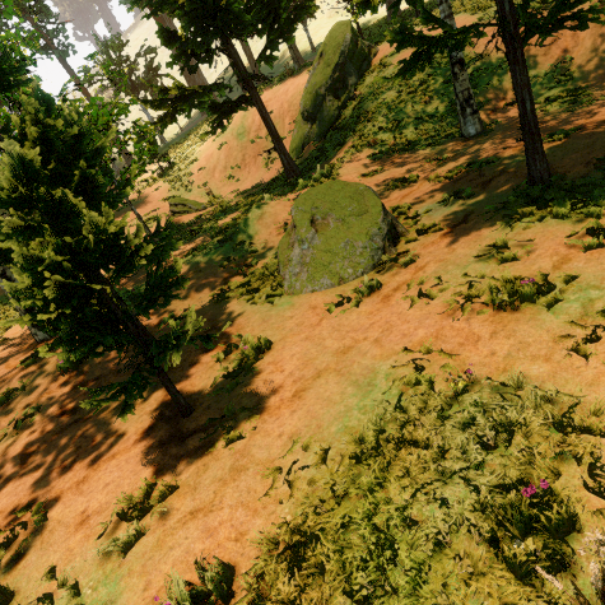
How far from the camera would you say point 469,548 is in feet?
8.86

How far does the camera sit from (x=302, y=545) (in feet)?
10.6

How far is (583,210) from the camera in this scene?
567 cm

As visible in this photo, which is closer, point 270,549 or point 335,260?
point 270,549

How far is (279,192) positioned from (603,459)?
50.8ft

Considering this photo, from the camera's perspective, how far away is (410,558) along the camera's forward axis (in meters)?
2.76

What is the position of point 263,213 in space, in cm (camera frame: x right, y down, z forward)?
(-108, -255, 1173)

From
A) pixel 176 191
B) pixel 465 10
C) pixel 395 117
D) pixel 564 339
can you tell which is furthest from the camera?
pixel 176 191

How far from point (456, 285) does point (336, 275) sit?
2.45 m

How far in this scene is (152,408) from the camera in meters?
6.45

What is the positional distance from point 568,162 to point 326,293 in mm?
5449

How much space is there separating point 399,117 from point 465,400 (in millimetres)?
14146

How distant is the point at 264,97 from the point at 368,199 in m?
20.0

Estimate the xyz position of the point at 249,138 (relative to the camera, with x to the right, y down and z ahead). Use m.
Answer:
(-3.12, -9.91, 24.84)

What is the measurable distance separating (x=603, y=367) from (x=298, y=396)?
127 inches

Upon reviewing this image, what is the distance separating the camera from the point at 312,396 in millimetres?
4950

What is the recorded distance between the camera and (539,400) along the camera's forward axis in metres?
3.42

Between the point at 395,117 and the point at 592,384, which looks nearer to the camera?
the point at 592,384

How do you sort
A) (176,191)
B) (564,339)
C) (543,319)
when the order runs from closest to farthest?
1. (564,339)
2. (543,319)
3. (176,191)

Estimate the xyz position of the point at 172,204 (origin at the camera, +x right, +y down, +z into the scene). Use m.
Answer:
(-6.31, -4.85, 20.69)

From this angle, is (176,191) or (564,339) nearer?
(564,339)

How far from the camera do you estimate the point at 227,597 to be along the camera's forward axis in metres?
3.24

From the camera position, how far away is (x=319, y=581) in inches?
119
